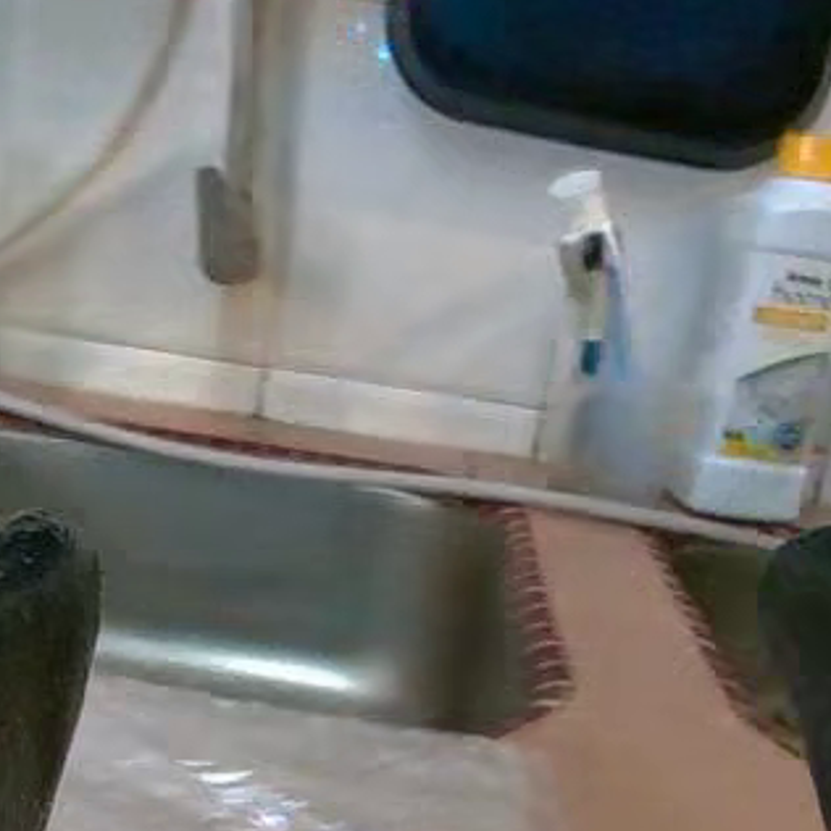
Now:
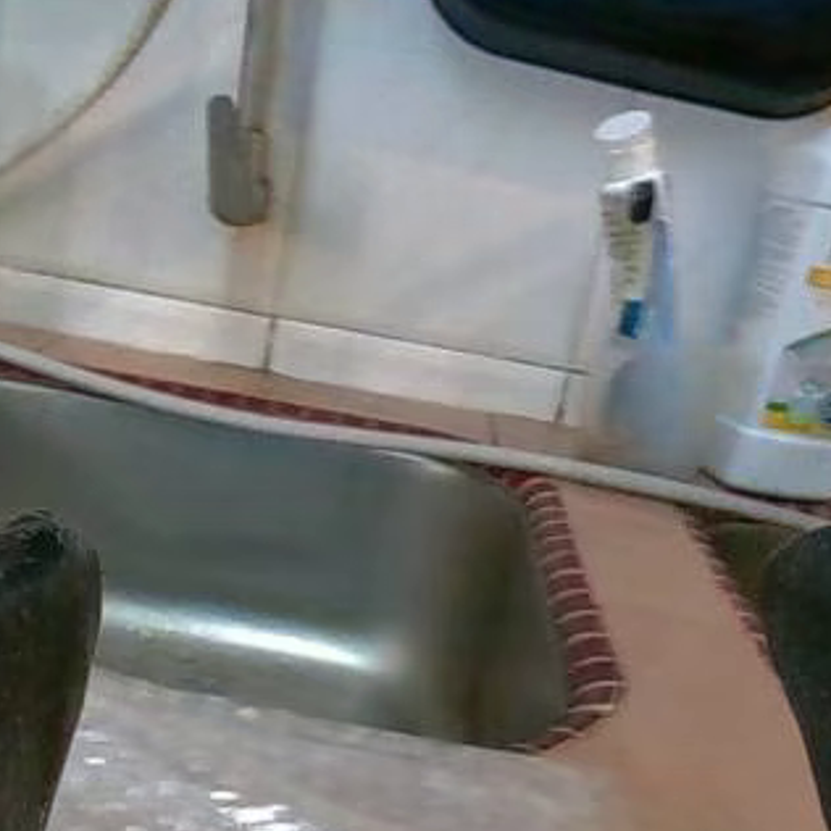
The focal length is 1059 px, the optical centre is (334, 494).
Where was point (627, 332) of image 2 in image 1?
[587, 370]
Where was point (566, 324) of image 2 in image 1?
[535, 365]
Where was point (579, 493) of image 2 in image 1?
[549, 519]
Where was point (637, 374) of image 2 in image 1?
[599, 409]
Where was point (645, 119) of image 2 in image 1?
[595, 177]
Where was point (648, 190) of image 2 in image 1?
[596, 241]
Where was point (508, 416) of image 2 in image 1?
[484, 452]
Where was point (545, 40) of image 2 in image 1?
[504, 107]
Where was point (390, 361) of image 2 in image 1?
[374, 404]
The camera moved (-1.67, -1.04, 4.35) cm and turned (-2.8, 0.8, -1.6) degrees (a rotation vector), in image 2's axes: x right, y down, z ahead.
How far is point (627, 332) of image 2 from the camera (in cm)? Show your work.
Match in image 1: (587, 370)
Lens distortion: small
Corrected for the turn = (587, 370) rotated by (2.8, -0.8, 1.6) degrees = (577, 325)
Shift in x = 577 − 627 = -50 px
Pixels from centre = 577 − 334 = 243 px
Depth = (focal length × move right − pixels from centre × move ahead) / shift = (1059 × (-1.67) − 243 × 4.35) / (-50) = (-1768.53 − 1057.05) / (-50) = -2825.58 / (-50) = 56.5 cm
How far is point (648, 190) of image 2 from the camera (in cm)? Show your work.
Match in image 1: (596, 241)
Lens distortion: small
Corrected for the turn = (596, 241) rotated by (2.8, -0.8, 1.6) degrees = (591, 194)
Shift in x = 591 − 648 = -57 px
Pixels from centre = 591 − 334 = 257 px
Depth = (focal length × move right − pixels from centre × move ahead) / shift = (1059 × (-1.67) − 257 × 4.35) / (-57) = (-1768.53 − 1117.95) / (-57) = -2886.48 / (-57) = 50.6 cm
